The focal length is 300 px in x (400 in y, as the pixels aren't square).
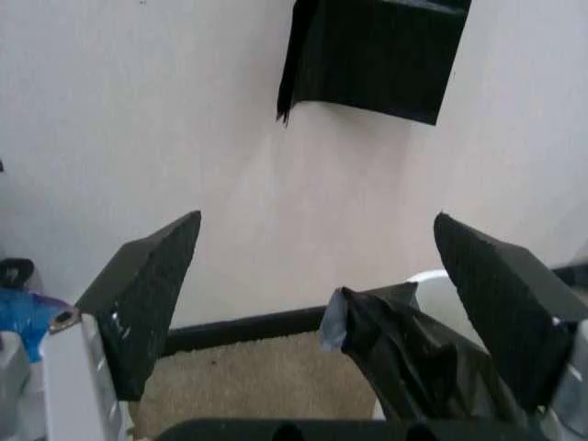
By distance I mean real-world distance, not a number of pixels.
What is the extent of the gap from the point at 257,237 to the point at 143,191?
217 mm

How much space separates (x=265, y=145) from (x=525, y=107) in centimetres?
54.9

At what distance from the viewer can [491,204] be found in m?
0.730

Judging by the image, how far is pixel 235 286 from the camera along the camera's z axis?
0.629 meters

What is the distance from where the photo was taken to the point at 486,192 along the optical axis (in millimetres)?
707

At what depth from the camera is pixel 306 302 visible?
71.4 centimetres

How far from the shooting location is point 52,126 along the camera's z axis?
412 millimetres

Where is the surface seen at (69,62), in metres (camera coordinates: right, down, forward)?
(-0.291, -0.158, 0.384)

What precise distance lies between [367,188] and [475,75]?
0.254 m

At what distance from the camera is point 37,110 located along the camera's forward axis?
398mm

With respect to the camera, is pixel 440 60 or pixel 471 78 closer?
pixel 440 60

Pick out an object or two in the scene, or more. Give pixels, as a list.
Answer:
- bag (413,355)
- bin (432,280)

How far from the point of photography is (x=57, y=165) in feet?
1.424

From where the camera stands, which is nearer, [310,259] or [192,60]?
[192,60]

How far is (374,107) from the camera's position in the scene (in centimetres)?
51.4

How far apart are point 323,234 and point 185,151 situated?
0.315m

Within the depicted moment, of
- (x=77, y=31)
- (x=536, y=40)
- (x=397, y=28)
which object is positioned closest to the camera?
(x=77, y=31)

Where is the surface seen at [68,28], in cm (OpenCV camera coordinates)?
(-28.0, -18.3, 36.8)
